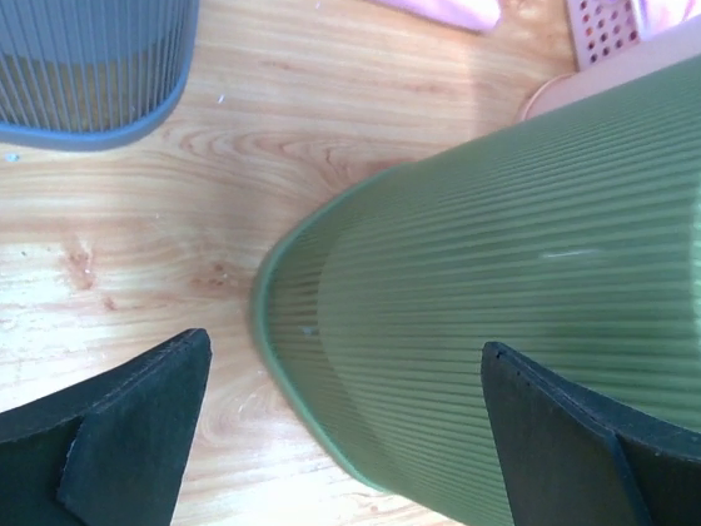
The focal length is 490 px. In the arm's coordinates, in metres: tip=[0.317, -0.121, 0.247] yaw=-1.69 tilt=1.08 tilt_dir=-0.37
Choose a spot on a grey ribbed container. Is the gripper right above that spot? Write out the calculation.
Grey ribbed container: pixel (66, 65)
Going straight down, the gripper lands at: (213, 350)
Error right in the picture ≈ -0.099 m
Error up in the picture ≈ 0.135 m
Picture right, in the arm's axes = (cos(yaw), sin(yaw)) = (cos(-1.69), sin(-1.69)) = (-0.119, -0.993)
Picture up, in the arm's axes = (-sin(yaw), cos(yaw)) = (0.993, -0.119)
Move = error right × picture right + error up × picture up = -0.099 × (-0.119, -0.993) + 0.135 × (0.993, -0.119) = (0.146, 0.082) m
Target = tip + move = (0.317, -0.121) + (0.146, 0.082) = (0.463, -0.039) m
Distance to move = √(0.146² + 0.082²) = 0.167 m
Lined up (within 0.02 m)? 0.167 ≥ 0.02, so no
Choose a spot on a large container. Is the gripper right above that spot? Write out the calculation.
Large container: pixel (597, 257)
Going straight down, the gripper lands at: (213, 350)
Error right in the picture ≈ 0.064 m
Error up in the picture ≈ 0.028 m
Picture right, in the arm's axes = (cos(yaw), sin(yaw)) = (cos(-1.69), sin(-1.69)) = (-0.119, -0.993)
Picture up, in the arm's axes = (-sin(yaw), cos(yaw)) = (0.993, -0.119)
Move = error right × picture right + error up × picture up = 0.064 × (-0.119, -0.993) + 0.028 × (0.993, -0.119) = (0.020, -0.067) m
Target = tip + move = (0.317, -0.121) + (0.020, -0.067) = (0.337, -0.188) m
Distance to move = √(0.020² + (-0.067)²) = 0.070 m
Lined up (within 0.02 m)? 0.070 ≥ 0.02, so no
